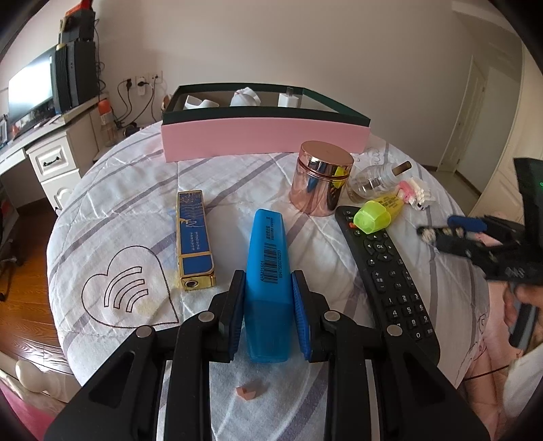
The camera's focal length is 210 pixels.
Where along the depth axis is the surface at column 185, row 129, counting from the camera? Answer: 19.6 centimeters
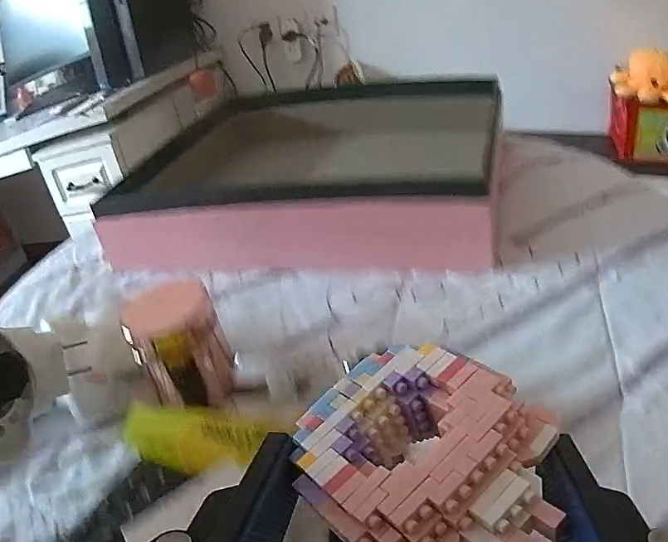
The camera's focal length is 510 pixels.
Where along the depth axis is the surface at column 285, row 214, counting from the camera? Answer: 29.8 centimeters
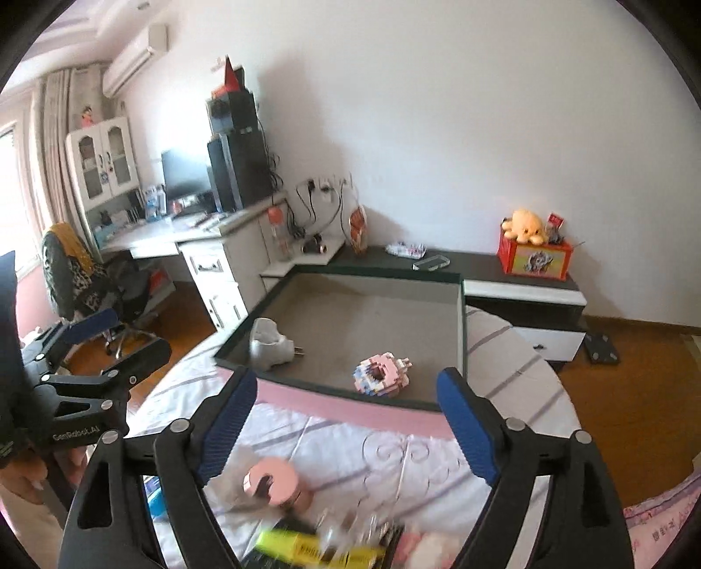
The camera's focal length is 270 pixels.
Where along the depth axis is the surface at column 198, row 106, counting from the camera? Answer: 117.2 centimeters
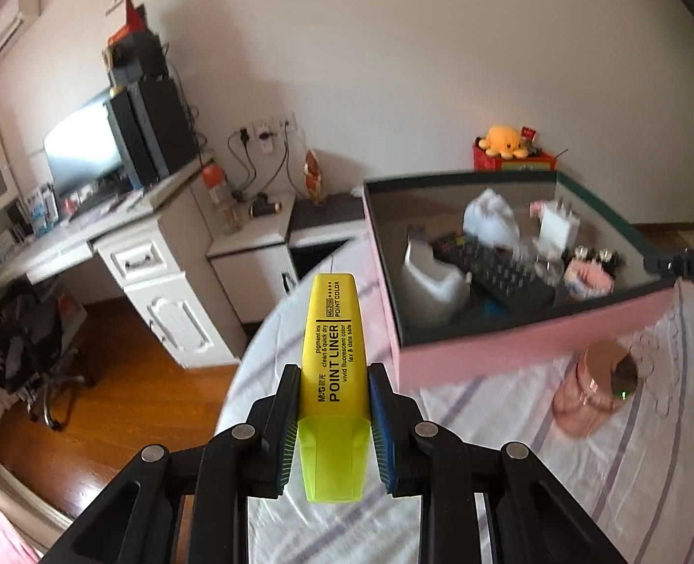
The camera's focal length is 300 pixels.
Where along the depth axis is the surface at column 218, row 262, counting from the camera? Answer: 100.6 centimeters
